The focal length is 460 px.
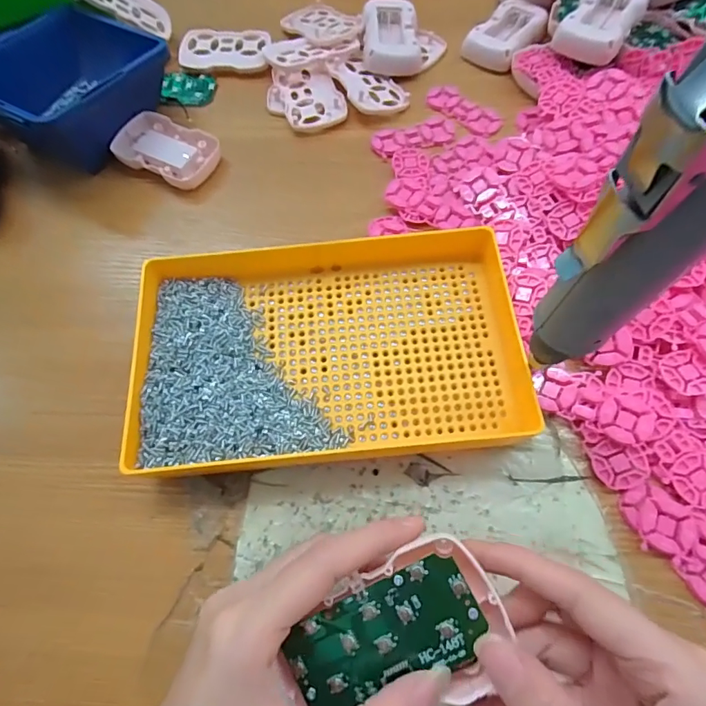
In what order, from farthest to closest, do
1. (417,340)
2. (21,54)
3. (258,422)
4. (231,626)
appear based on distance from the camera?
(21,54)
(417,340)
(258,422)
(231,626)

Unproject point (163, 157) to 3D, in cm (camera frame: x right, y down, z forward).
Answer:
(-16.1, -16.6, 38.8)

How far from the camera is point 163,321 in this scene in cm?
31.6

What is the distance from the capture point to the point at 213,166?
15.53 inches

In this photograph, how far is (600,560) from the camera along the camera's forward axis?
0.267 metres

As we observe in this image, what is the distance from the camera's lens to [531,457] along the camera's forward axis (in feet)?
0.957

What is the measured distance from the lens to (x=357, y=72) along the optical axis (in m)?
0.430

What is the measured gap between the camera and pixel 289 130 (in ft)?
1.360

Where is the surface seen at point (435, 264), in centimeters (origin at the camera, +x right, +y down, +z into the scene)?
(6.2, -6.6, 34.1)

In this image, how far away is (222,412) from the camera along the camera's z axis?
0.286 meters

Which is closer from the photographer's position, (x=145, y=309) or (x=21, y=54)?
(x=145, y=309)

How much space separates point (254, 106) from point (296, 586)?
41.5 centimetres

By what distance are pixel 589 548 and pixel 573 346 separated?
0.138 meters

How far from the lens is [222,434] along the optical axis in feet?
0.918

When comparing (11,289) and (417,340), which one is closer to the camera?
(417,340)

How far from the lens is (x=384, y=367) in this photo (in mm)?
308

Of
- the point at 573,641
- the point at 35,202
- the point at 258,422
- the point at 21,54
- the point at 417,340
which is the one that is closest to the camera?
the point at 573,641

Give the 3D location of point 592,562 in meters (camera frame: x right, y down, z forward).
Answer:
(0.140, 0.122, 0.267)

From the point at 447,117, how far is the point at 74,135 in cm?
30.9

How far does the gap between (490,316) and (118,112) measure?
0.346 metres

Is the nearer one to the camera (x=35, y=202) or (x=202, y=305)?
(x=202, y=305)

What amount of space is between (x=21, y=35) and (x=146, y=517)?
41.1 centimetres

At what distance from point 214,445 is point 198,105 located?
0.333m
